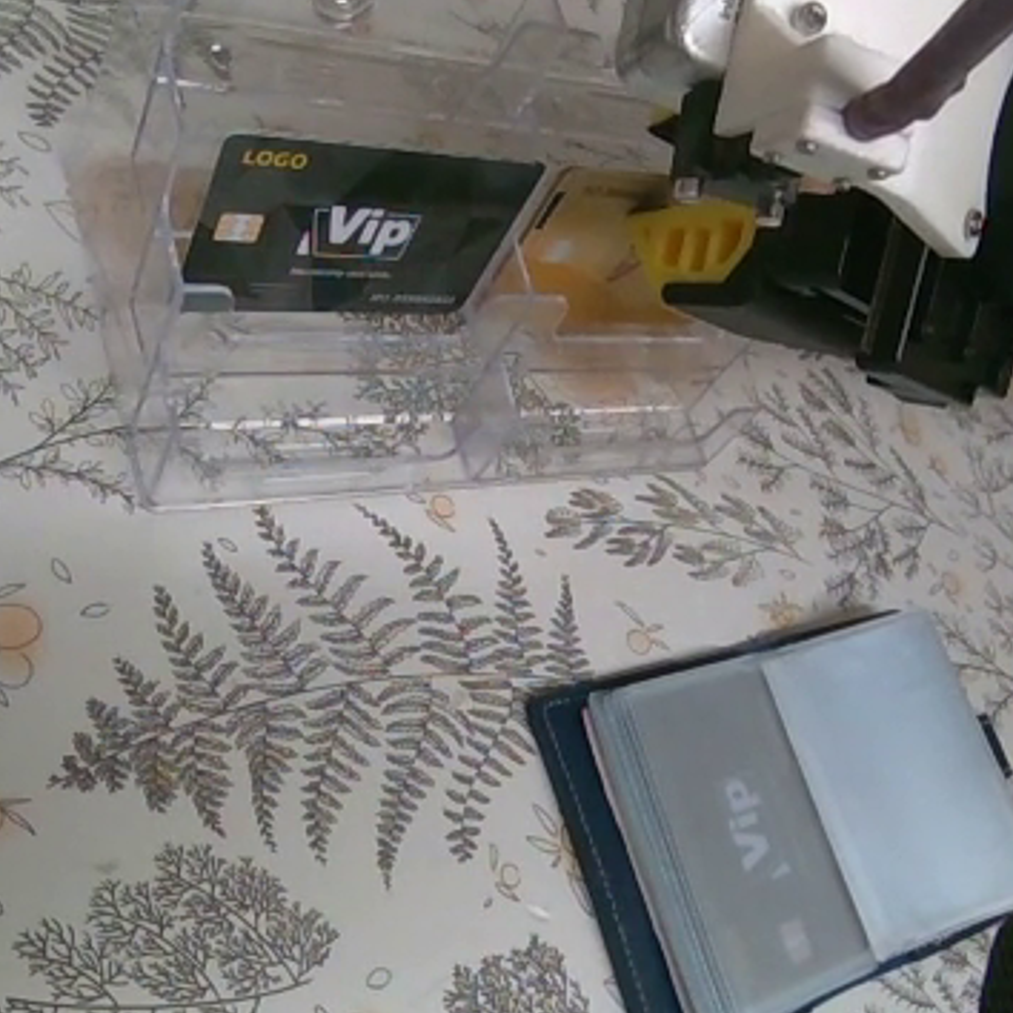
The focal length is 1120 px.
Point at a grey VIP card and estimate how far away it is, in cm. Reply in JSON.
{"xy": [728, 822], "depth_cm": 31.2}
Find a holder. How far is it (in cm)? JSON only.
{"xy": [625, 862], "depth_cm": 29.7}
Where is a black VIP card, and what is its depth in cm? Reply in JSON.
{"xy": [359, 236], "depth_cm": 27.8}
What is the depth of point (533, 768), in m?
0.303
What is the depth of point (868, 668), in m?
0.361
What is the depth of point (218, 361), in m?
0.306
